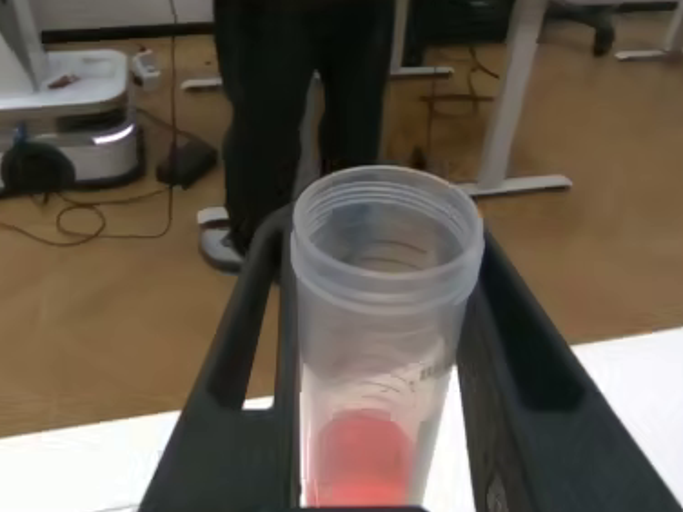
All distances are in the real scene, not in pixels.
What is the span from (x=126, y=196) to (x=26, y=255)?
0.34m

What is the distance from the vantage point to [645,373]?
0.39m

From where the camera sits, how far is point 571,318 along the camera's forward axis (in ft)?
4.75

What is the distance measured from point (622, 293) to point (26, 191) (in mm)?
1696

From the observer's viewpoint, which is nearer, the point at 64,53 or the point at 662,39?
the point at 64,53

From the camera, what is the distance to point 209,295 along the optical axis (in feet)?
4.73

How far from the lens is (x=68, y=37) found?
279.0 centimetres

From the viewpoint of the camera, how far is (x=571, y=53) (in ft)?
9.47

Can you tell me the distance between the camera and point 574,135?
221.9cm

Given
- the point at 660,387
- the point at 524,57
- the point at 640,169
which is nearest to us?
the point at 660,387

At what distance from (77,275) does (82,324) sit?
184 mm

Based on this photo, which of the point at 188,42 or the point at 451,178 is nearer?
the point at 451,178

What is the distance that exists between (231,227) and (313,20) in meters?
0.55

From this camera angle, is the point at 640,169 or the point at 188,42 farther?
the point at 188,42

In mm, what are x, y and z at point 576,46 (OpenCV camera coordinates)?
(1186, -1061, 2985)

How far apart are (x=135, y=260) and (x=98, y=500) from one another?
1307 millimetres

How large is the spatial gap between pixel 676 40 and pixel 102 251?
9.148 ft

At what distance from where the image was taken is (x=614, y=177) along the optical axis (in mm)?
1991

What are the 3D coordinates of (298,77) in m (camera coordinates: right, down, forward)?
(-0.086, -0.355, 1.161)

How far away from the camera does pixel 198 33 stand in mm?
2931

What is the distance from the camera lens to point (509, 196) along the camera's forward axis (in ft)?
6.09

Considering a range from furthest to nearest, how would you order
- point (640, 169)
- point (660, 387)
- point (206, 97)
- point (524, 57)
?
point (206, 97)
point (640, 169)
point (524, 57)
point (660, 387)

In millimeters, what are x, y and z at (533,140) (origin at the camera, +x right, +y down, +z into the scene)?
(699, -422, 2165)
